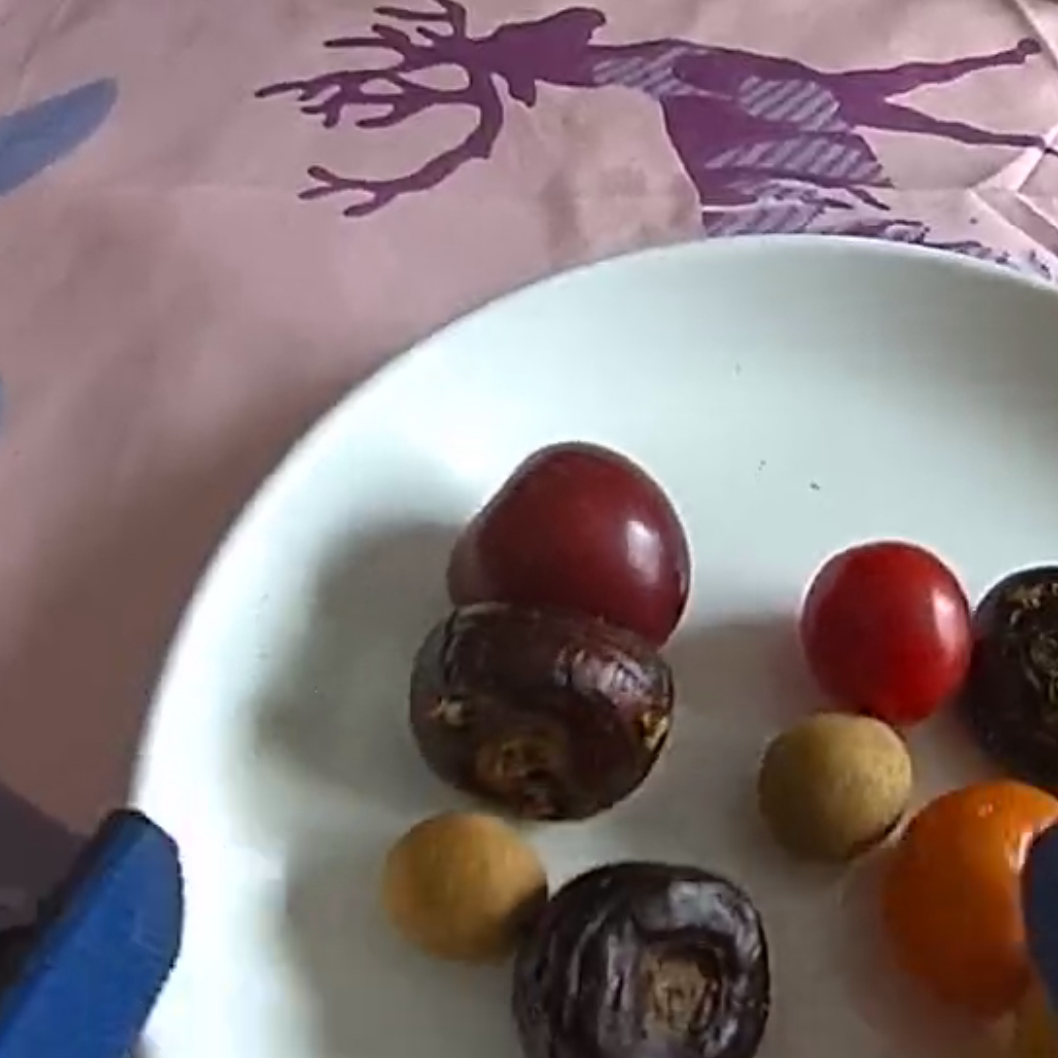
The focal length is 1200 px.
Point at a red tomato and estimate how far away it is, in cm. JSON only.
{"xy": [883, 617], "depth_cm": 19.6}
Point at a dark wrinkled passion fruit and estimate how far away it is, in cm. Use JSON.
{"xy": [646, 967], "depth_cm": 15.8}
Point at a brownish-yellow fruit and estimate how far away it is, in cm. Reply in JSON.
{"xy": [461, 880], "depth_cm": 16.9}
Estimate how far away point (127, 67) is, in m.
0.31
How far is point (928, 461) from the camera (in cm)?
24.7
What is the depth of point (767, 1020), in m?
0.18
